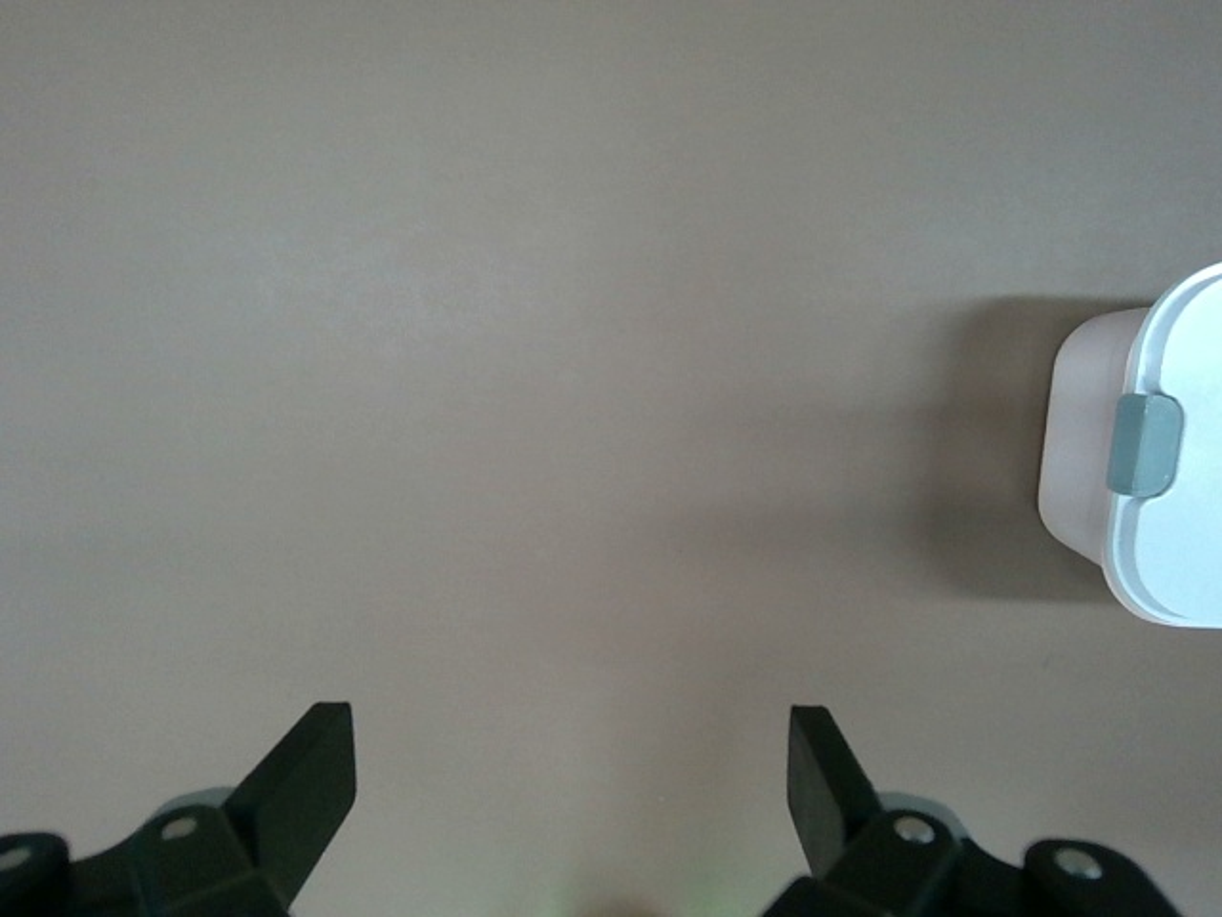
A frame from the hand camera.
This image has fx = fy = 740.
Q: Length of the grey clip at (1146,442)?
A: That's around 0.068 meters.
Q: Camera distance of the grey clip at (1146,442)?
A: Estimated at 0.464 meters.
